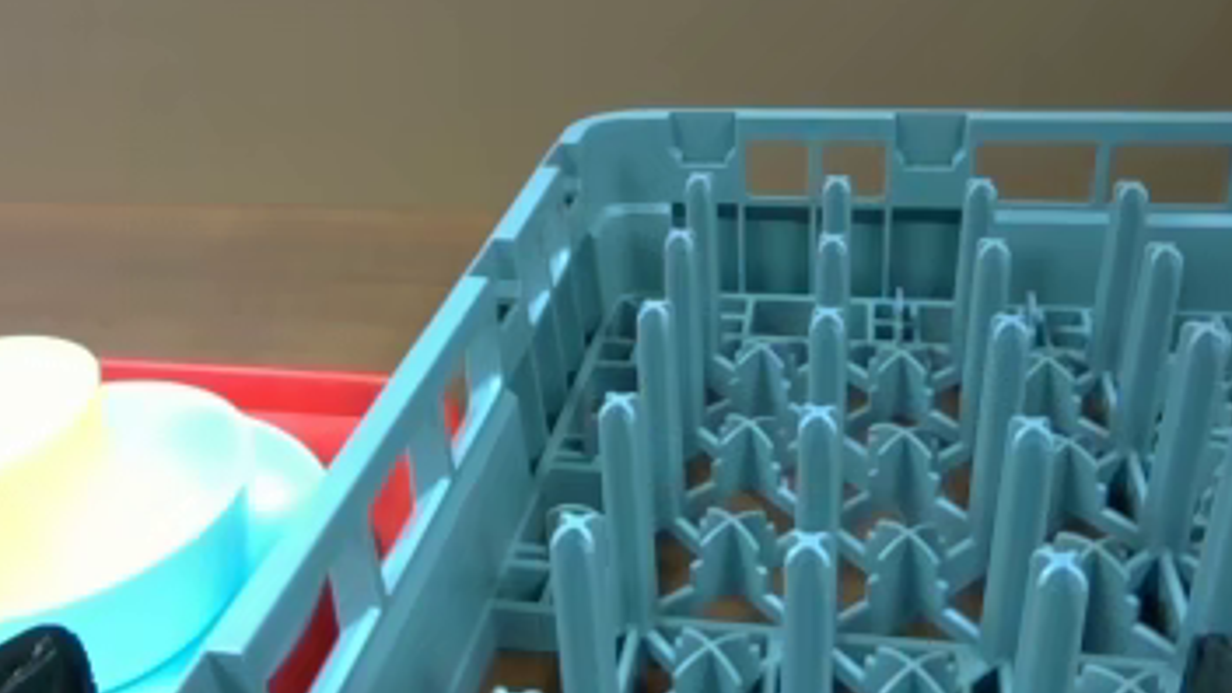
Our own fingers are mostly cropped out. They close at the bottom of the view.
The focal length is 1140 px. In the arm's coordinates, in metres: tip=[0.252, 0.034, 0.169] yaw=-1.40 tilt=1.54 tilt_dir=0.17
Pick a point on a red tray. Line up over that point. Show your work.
Red tray: pixel (316, 400)
Where the gripper would land: below the picture
Gap right in the picture ≈ -0.144 m
Gap up in the picture ≈ 0.326 m
Picture right, in the arm's axes = (cos(yaw), sin(yaw)) = (cos(-1.40), sin(-1.40)) = (0.170, -0.985)
Picture up, in the arm's axes = (-sin(yaw), cos(yaw)) = (0.985, 0.170)
Move = gap right · picture right + gap up · picture up = -0.144 · (0.170, -0.985) + 0.326 · (0.985, 0.170) = (0.297, 0.197) m
Goal = tip + move = (0.252, 0.034) + (0.297, 0.197) = (0.549, 0.231) m
Length of the move = √(0.297² + 0.197²) = 0.356 m
Lined up before moving (within 0.02 m)? 0.356 ≥ 0.02, so no
